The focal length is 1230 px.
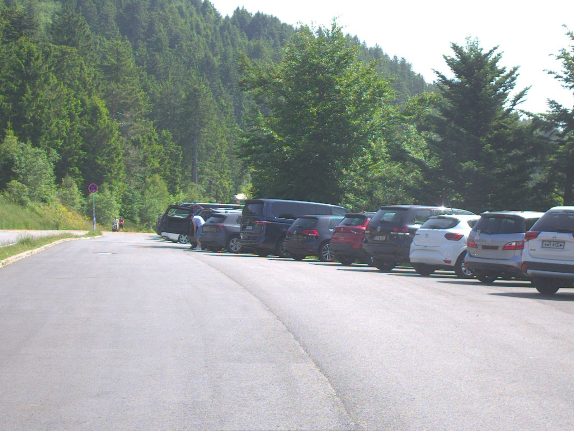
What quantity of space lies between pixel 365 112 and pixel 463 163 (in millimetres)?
8608

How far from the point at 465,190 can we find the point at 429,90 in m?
7.61

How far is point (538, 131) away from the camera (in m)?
41.8

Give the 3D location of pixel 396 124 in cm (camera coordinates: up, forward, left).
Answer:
(386, 5275, -468)

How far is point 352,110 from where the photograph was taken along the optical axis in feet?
169

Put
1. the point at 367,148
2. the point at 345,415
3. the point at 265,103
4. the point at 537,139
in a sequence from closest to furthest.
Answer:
the point at 345,415, the point at 537,139, the point at 367,148, the point at 265,103

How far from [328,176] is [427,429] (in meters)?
42.3

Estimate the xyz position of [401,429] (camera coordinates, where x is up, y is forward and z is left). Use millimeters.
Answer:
(-1414, 8215, -763)

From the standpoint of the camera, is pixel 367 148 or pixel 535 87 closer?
pixel 535 87

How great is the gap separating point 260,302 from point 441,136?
30255 mm

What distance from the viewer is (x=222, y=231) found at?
141 feet

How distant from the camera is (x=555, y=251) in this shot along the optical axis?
22.2 meters

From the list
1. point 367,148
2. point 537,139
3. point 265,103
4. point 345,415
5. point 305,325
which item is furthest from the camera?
point 265,103

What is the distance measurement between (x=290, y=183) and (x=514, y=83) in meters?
12.4

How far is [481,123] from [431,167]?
2326 mm

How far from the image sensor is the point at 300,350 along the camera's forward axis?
12389 mm

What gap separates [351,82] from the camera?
162 feet

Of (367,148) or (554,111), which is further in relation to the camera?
(367,148)

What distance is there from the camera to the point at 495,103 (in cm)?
4254

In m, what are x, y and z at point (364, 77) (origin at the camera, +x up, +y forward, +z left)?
(5.50, 49.44, -3.12)

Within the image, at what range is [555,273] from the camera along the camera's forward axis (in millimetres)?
22133

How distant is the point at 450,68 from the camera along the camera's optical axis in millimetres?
43731

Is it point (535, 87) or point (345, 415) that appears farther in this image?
point (535, 87)
